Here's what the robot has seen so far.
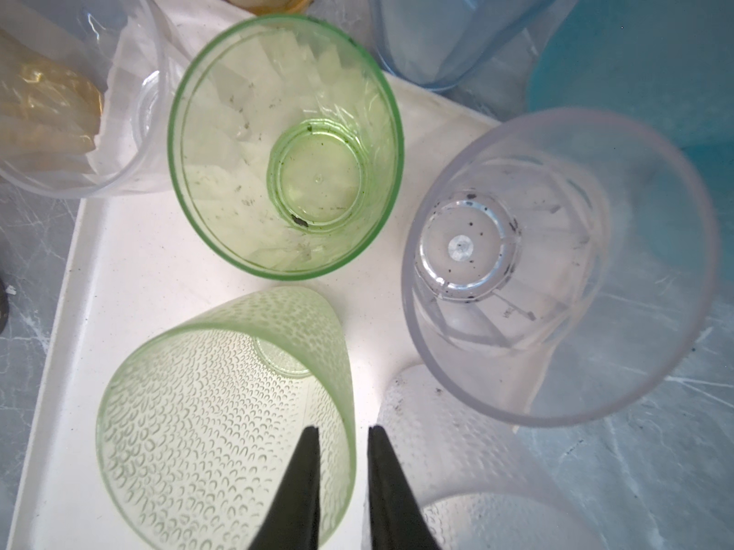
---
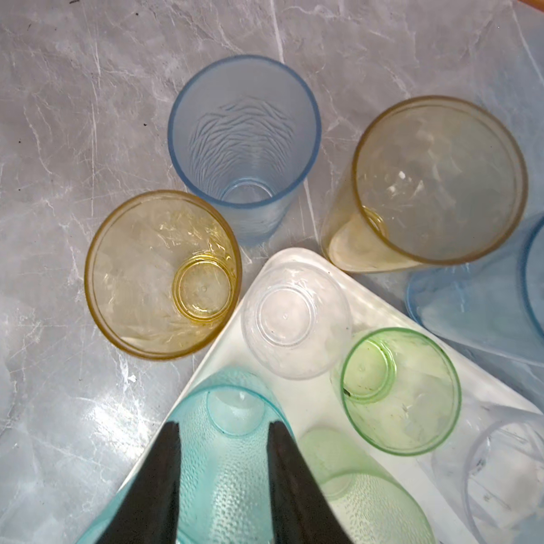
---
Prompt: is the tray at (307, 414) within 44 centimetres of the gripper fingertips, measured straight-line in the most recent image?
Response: yes

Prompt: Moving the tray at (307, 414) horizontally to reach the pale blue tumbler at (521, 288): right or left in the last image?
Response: right

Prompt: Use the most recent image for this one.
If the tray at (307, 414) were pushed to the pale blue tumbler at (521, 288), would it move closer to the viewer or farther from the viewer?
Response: closer

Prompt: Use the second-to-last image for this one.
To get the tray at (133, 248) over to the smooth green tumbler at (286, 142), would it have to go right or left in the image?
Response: right

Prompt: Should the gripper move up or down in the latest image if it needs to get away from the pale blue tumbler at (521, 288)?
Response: down

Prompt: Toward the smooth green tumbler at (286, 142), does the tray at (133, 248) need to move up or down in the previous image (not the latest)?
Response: up

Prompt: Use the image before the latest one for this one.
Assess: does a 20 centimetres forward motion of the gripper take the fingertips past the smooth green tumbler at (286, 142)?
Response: yes

